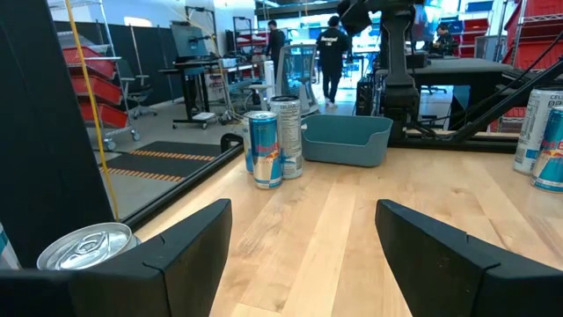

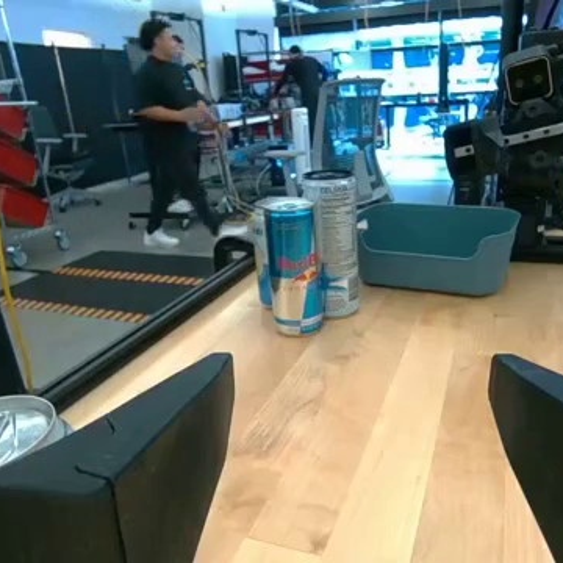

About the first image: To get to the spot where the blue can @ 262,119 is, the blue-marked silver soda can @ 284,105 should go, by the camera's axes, 0.04 meters to the left, 0.03 meters down and 0.03 meters back.
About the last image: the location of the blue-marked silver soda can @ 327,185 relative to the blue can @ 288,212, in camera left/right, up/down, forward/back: 0.04 meters to the right, 0.03 meters up and 0.03 meters forward
